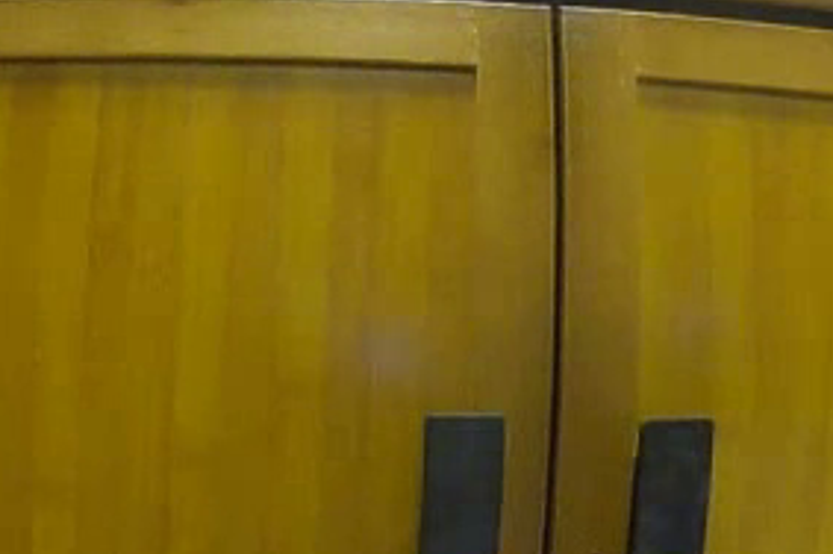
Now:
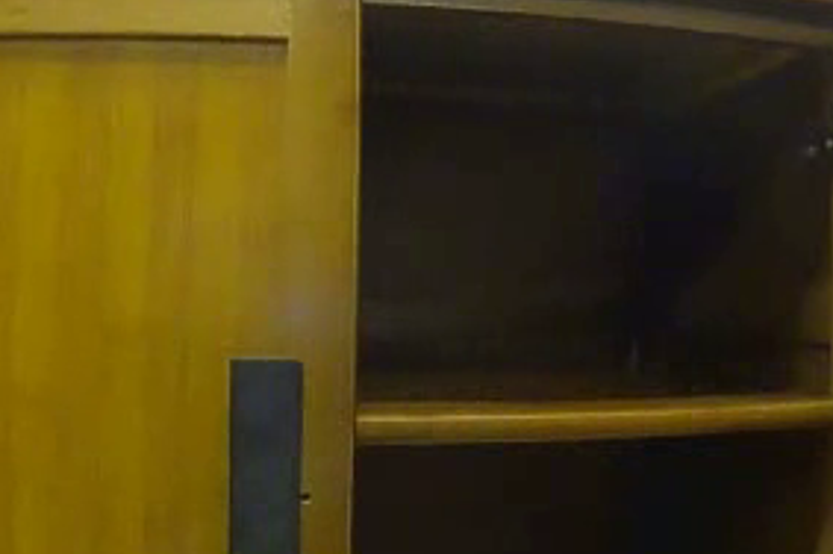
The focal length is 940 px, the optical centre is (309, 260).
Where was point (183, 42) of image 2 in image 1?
[363, 66]
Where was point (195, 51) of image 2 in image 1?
[376, 76]
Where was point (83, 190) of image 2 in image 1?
[256, 225]
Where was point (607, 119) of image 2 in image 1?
hidden
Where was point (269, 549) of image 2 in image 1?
out of view
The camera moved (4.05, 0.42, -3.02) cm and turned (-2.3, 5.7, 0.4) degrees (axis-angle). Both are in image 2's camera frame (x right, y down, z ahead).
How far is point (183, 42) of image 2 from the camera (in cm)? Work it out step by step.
In image 1: (363, 66)
Lens distortion: too large to triangulate
Depth ≈ 41.4 cm
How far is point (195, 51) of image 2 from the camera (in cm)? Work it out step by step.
In image 1: (376, 76)
Lens distortion: too large to triangulate
Depth ≈ 41.5 cm
